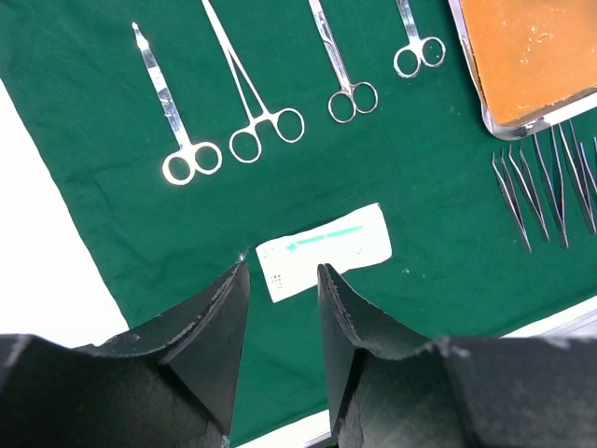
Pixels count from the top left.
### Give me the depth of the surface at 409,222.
368 mm

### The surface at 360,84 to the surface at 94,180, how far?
254 mm

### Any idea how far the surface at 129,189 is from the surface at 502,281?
390 mm

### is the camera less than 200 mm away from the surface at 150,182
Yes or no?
no

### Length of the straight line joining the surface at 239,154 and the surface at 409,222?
180 mm

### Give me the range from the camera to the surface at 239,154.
334 mm

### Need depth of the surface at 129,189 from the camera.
324 mm

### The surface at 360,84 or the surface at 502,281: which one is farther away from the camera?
the surface at 502,281

